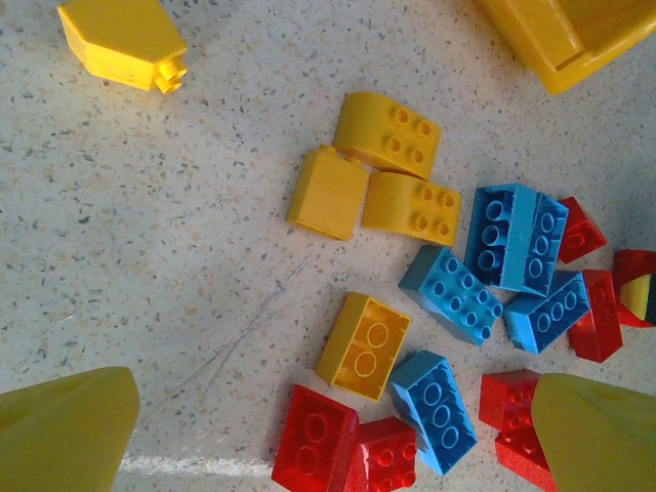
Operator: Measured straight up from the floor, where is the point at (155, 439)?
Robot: 0.0 centimetres
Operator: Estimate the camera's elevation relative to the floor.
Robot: 19.2 centimetres
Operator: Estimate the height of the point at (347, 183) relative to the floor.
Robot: 1.5 centimetres
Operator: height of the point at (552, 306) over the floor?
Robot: 2.1 centimetres
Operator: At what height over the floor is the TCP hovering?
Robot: 11.1 centimetres
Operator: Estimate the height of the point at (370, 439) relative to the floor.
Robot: 1.6 centimetres
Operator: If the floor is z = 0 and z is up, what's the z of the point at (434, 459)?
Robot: 2.3 centimetres
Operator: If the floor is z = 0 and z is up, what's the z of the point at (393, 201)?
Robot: 1.5 centimetres
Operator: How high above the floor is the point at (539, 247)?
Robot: 1.8 centimetres
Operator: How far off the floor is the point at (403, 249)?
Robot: 0.0 centimetres
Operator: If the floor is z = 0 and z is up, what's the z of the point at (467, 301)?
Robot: 2.0 centimetres
